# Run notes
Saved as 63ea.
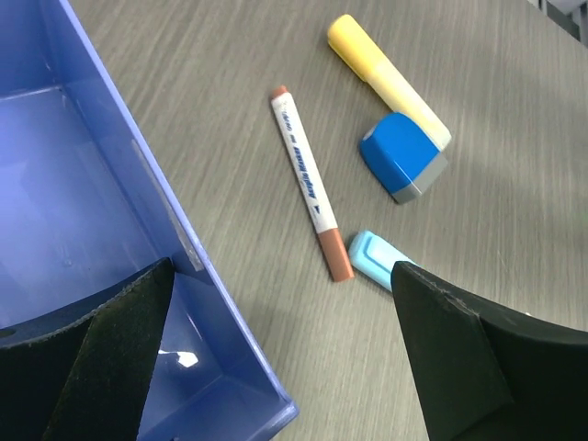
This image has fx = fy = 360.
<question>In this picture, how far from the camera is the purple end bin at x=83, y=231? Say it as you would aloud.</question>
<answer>Sixteen centimetres.</answer>
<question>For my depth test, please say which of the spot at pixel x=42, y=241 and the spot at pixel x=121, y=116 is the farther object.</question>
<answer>The spot at pixel x=42, y=241.</answer>
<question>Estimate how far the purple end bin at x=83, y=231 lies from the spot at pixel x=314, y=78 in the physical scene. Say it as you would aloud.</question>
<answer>Seventeen centimetres.</answer>
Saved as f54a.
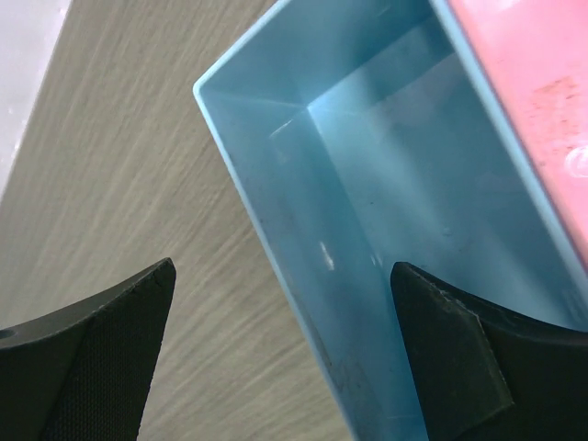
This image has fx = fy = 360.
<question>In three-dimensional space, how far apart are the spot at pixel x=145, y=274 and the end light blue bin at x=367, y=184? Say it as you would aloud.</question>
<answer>Ten centimetres.</answer>
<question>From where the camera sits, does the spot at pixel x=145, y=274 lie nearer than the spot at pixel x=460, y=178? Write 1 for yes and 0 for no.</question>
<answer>1</answer>
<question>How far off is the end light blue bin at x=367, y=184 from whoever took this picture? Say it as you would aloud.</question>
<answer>Seventeen centimetres.</answer>
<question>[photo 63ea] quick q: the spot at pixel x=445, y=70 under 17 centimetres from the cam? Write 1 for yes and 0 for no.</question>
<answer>0</answer>
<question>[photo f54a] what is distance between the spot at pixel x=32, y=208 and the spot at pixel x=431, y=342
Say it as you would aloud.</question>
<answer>Thirty-six centimetres.</answer>
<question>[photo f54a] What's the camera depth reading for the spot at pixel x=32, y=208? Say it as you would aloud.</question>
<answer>Thirty-three centimetres.</answer>
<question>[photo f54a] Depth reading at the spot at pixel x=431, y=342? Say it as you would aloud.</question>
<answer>Eleven centimetres.</answer>
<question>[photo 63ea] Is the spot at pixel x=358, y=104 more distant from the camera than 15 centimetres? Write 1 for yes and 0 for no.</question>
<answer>1</answer>
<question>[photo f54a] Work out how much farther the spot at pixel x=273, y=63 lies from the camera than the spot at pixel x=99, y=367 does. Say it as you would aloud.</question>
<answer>Four centimetres.</answer>
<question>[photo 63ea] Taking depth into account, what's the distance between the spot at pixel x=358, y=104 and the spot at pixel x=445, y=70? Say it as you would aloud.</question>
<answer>Eleven centimetres.</answer>
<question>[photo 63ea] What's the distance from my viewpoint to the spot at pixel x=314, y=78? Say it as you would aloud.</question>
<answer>Twenty-four centimetres.</answer>
